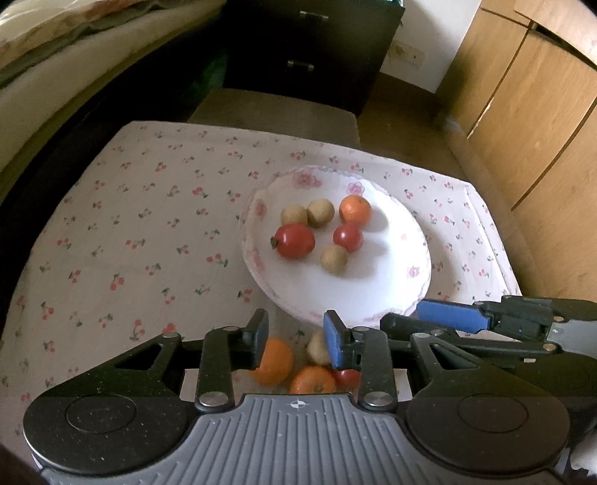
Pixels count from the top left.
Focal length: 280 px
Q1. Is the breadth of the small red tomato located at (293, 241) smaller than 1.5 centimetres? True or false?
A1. False

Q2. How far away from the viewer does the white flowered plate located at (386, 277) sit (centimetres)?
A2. Approx. 26.4 centimetres

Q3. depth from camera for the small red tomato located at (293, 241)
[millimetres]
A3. Approx. 237 millimetres

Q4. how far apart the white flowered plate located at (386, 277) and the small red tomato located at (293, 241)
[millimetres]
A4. Approx. 101 millimetres

